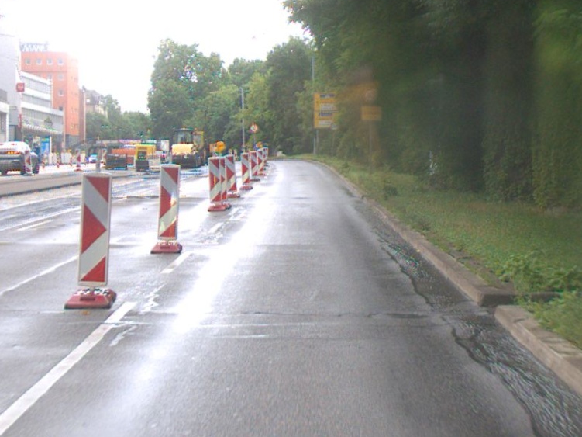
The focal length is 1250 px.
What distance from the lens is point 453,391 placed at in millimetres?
8119

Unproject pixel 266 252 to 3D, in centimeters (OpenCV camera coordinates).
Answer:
(-35, 48, 1853)

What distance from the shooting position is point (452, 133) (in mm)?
32973

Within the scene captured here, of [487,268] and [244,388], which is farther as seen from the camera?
[487,268]

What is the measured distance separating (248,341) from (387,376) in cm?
181

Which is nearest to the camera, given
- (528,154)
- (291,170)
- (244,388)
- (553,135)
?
(244,388)

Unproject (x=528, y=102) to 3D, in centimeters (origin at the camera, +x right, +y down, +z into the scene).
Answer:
(578, -267, 3017)

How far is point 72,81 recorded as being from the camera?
12555 mm

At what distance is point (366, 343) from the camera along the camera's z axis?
1003 centimetres

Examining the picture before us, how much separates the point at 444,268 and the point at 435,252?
156cm

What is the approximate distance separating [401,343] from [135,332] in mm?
2320

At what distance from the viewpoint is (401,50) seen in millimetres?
39885

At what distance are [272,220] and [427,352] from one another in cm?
1680

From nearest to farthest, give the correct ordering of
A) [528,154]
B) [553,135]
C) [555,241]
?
[555,241] → [553,135] → [528,154]

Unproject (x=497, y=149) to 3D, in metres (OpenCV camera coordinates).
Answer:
(5.18, -1.64, 31.26)

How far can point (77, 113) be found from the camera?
12.7m

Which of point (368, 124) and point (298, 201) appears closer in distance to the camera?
point (298, 201)

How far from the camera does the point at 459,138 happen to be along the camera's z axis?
114 ft

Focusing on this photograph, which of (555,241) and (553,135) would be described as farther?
(553,135)

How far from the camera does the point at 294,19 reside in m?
34.2

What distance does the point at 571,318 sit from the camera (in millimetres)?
9760

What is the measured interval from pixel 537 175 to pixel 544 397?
20375 mm

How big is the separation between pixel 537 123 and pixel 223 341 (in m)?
18.2
